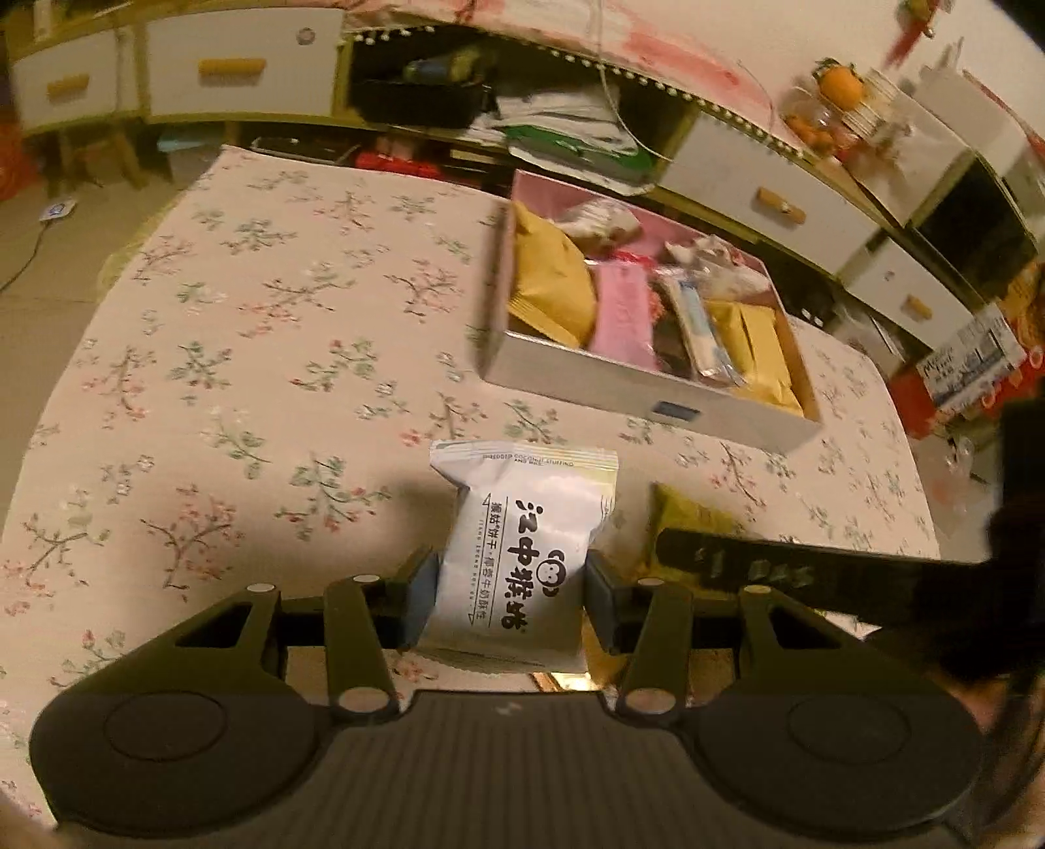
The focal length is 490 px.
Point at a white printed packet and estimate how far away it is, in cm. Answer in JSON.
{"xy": [509, 597], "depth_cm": 13.1}
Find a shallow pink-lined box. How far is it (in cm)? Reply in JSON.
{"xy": [524, 360], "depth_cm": 27.6}
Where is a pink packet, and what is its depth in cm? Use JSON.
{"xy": [622, 337], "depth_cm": 28.8}
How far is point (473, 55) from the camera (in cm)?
54.4
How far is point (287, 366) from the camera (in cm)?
25.6
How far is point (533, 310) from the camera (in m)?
0.282
